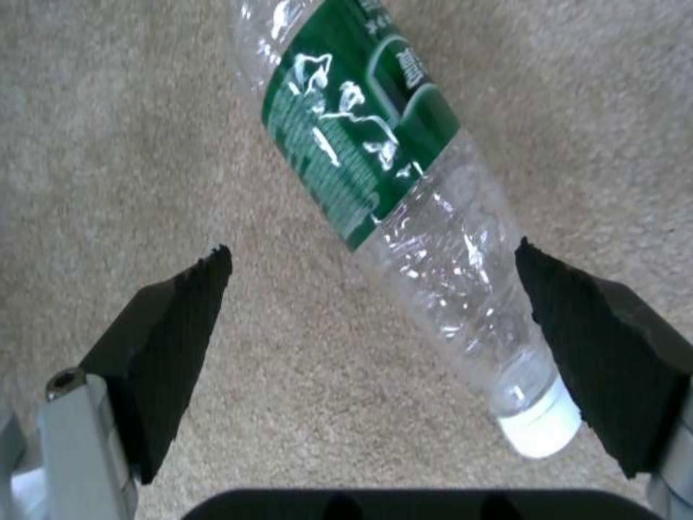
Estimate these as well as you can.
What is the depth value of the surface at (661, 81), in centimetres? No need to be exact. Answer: Approx. 15 centimetres
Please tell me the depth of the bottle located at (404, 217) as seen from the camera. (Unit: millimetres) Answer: Approx. 124 millimetres
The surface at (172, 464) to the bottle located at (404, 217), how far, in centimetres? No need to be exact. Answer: Approx. 19 centimetres
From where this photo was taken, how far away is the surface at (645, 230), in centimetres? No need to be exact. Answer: Approx. 16 centimetres
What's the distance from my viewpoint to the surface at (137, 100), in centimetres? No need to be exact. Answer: Approx. 20 centimetres
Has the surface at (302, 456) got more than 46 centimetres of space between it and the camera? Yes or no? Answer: No
